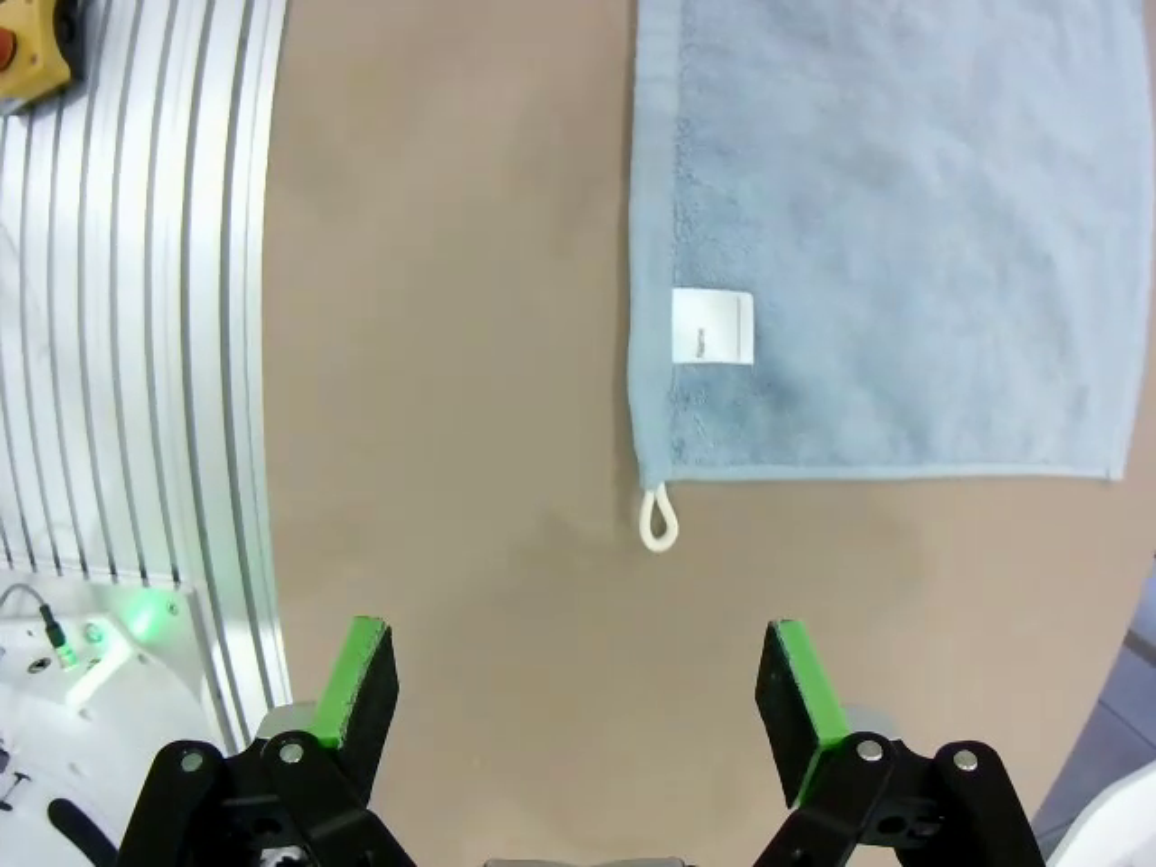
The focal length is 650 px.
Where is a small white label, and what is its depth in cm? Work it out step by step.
Pixel: (714, 327)
Endpoints: (713, 289), (713, 362)
Size in pixels = 362 - 289 = 73 px
Real size ≈ 3.1 cm
Depth = focal length · real size / size in pixels = 650 · 3.1 / 73 = 27.6 cm
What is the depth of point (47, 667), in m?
0.353
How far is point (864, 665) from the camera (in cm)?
33.3
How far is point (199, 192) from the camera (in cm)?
34.3
